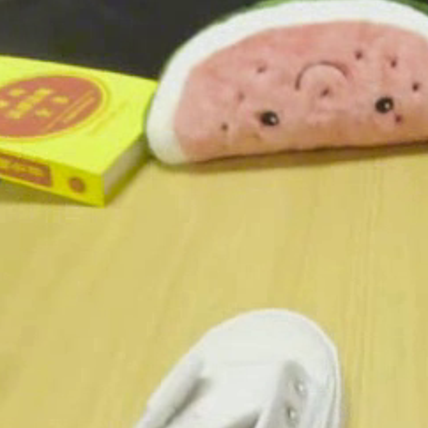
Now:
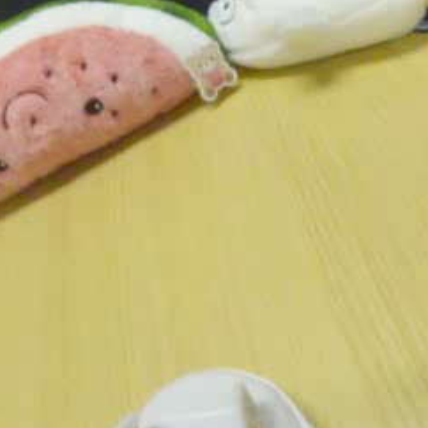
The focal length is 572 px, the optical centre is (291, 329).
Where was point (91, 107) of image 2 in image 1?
[382, 104]
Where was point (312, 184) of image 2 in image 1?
out of view
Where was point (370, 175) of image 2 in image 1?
out of view
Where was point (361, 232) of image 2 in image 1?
out of view
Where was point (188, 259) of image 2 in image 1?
out of view
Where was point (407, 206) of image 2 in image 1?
out of view
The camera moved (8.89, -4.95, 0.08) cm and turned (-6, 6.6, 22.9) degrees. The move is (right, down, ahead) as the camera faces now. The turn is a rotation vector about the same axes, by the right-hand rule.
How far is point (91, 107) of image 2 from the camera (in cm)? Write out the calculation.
In image 1: (382, 104)
Lens distortion: too large to triangulate
Estimated depth ≈ 38.6 cm
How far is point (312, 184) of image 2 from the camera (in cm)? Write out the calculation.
In image 1: out of view, so can't triangulate
Estimated depth ≈ 35.0 cm
